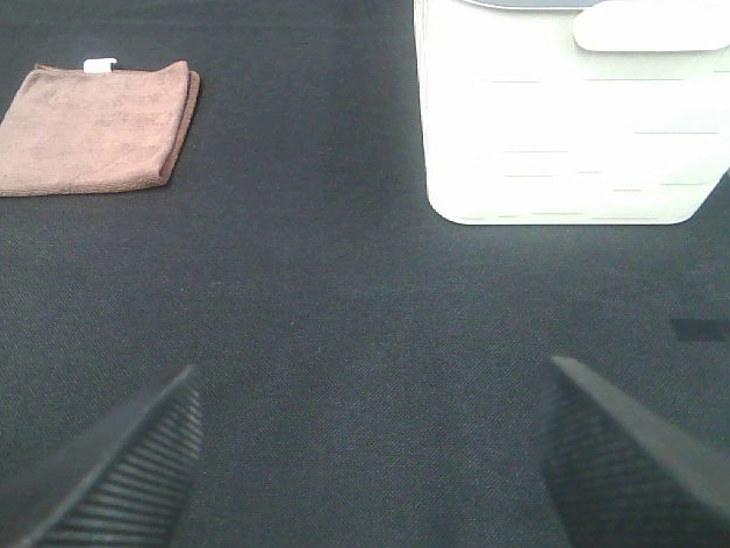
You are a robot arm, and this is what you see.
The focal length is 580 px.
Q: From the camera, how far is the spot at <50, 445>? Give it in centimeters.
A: The camera is 36.0 cm from the spot at <50, 445>.
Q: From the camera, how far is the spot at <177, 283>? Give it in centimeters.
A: The camera is 43.4 cm from the spot at <177, 283>.
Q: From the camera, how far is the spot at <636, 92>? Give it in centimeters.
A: The camera is 34.7 cm from the spot at <636, 92>.
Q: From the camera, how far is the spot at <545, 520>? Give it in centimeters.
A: The camera is 33.4 cm from the spot at <545, 520>.
